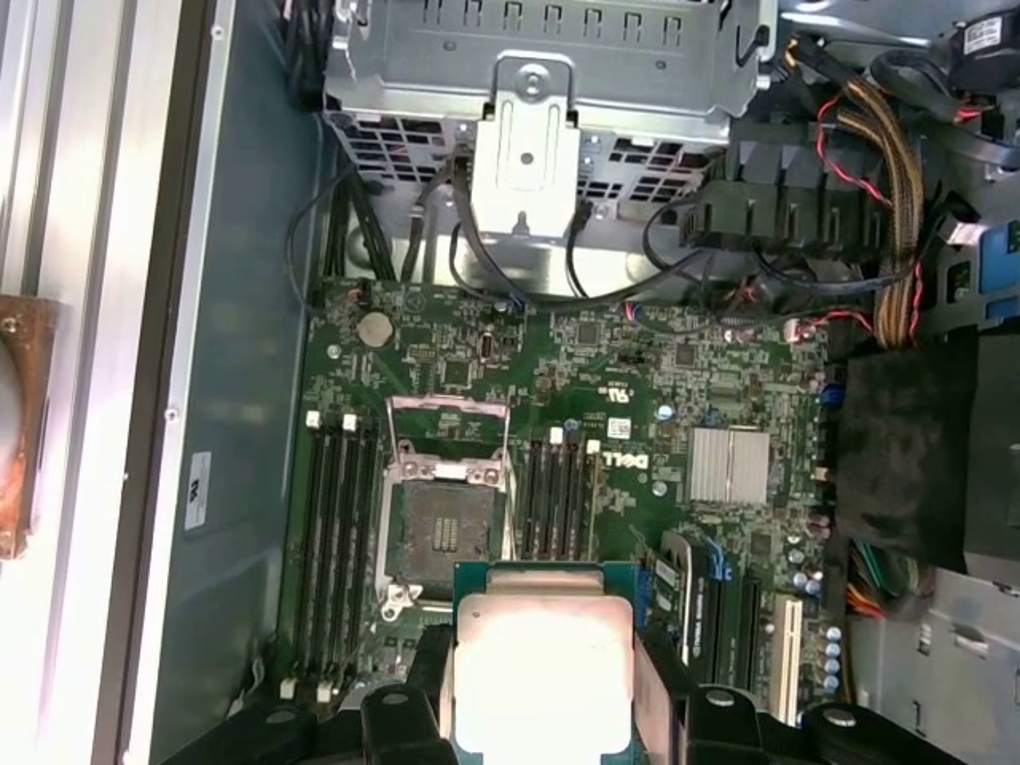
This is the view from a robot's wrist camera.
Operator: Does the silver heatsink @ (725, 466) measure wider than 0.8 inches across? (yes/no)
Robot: Yes
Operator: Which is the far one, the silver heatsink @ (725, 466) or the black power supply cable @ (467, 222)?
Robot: The silver heatsink
